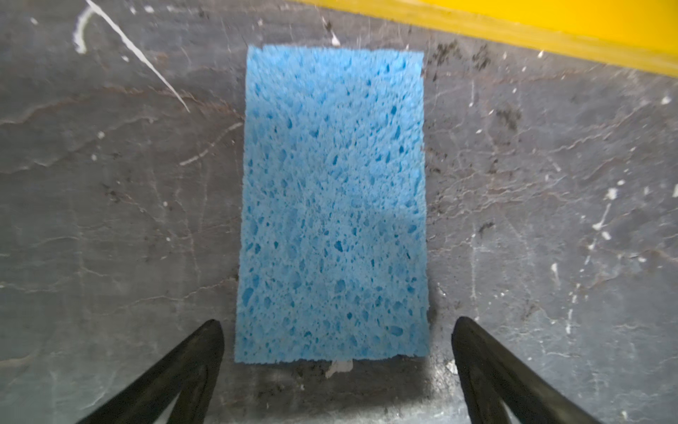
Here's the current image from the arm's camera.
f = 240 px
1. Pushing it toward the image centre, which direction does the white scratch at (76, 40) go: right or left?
right
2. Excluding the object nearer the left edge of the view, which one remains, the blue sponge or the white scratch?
the blue sponge
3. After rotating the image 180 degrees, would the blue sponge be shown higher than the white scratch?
yes
